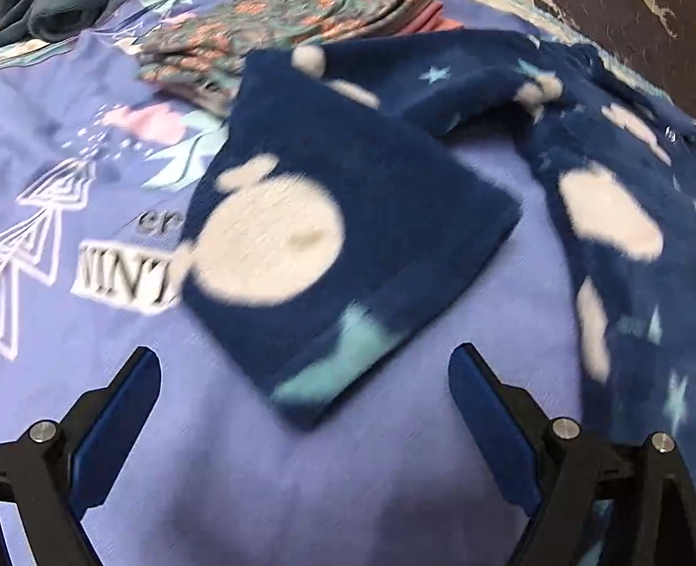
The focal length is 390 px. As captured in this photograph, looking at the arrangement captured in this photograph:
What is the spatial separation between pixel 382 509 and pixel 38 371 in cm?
20.1

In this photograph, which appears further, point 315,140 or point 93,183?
point 93,183

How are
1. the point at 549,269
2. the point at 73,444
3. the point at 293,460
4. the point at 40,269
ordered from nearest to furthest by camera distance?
1. the point at 73,444
2. the point at 293,460
3. the point at 549,269
4. the point at 40,269

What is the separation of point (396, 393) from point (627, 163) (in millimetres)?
212

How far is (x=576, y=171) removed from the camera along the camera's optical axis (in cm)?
17.7

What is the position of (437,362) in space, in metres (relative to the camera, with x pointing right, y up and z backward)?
(0.033, -0.029, -0.139)

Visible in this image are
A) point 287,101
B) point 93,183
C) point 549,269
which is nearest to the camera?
point 549,269

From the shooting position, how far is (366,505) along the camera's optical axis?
111 millimetres

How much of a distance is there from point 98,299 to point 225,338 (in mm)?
113

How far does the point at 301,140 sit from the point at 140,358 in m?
0.124

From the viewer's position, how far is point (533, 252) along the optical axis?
163 mm

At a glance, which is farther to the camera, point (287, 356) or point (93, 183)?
point (93, 183)

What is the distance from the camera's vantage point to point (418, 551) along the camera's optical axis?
0.327ft

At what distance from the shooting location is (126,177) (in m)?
0.272

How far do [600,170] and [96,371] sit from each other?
30.1cm

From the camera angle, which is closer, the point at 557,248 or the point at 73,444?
the point at 73,444

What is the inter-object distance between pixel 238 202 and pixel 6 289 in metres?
0.190

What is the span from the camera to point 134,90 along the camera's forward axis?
0.321m

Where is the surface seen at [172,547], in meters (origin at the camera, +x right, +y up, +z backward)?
(-0.057, -0.094, -0.102)

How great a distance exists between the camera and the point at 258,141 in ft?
0.603

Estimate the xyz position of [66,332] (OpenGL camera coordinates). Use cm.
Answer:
(-16.5, -3.4, -18.7)

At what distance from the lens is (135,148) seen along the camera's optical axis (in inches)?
11.23

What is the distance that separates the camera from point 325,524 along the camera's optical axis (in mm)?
108
